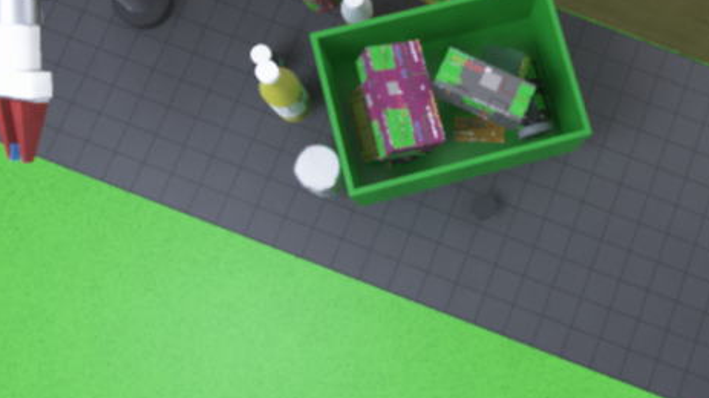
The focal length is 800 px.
the box at (400, 100) range from camera = 121 cm.
the surface at (340, 279) range from camera = 219 cm.
the bottle at (284, 92) range from camera = 124 cm.
the surface at (351, 130) range from camera = 139 cm.
the card at (477, 129) range from camera = 137 cm.
the surface at (326, 161) range from camera = 128 cm.
the surface at (326, 192)/the surface at (233, 257) farther from lens = The surface at (233, 257).
